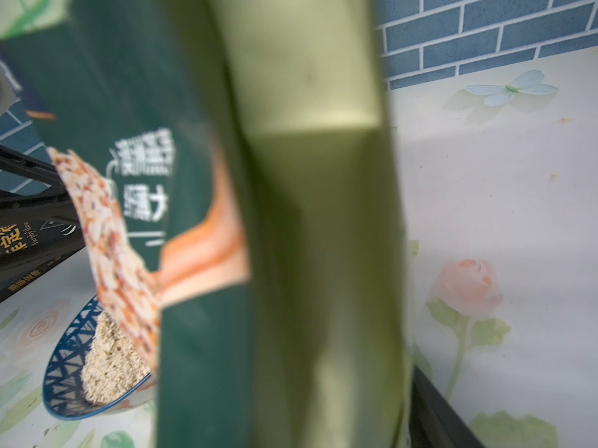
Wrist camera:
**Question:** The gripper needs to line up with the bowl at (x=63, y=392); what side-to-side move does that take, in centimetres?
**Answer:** 18.0 centimetres left

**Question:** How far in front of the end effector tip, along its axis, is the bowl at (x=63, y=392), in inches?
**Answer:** around 1.7 inches

